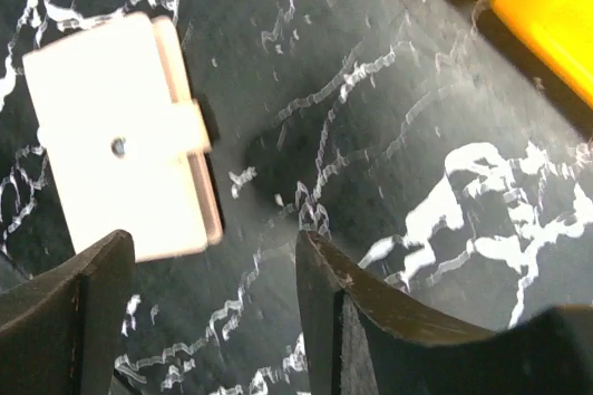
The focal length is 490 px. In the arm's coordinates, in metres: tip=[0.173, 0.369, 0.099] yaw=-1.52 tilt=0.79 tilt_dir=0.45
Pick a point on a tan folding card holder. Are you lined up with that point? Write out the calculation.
Tan folding card holder: pixel (122, 125)
Where the gripper would land if it went straight down: (281, 194)
Offset right in the picture ≈ -0.079 m
Offset up in the picture ≈ 0.031 m
Picture right, in the arm's axes = (cos(yaw), sin(yaw)) = (cos(-1.52), sin(-1.52)) = (0.051, -0.999)
Picture up, in the arm's axes = (-sin(yaw), cos(yaw)) = (0.999, 0.051)
Move = offset right × picture right + offset up × picture up = -0.079 × (0.051, -0.999) + 0.031 × (0.999, 0.051) = (0.027, 0.081) m
New position = tip + move = (0.173, 0.369) + (0.027, 0.081) = (0.200, 0.450) m
Distance to move = √(0.027² + 0.081²) = 0.085 m
Lined up (within 0.02 m)? 0.085 ≥ 0.02, so no
